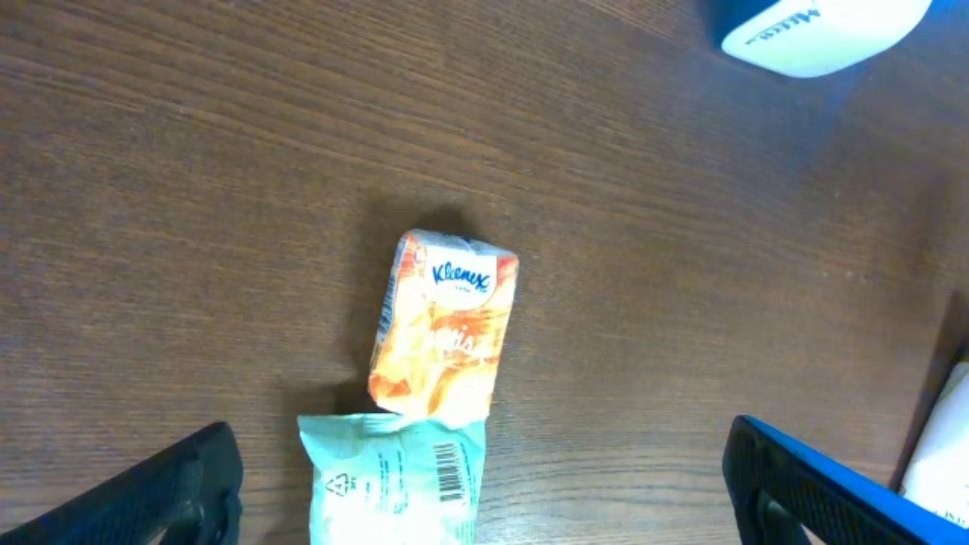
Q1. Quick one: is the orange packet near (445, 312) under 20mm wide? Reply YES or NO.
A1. NO

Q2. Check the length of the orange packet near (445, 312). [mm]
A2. 79

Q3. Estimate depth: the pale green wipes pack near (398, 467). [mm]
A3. 203

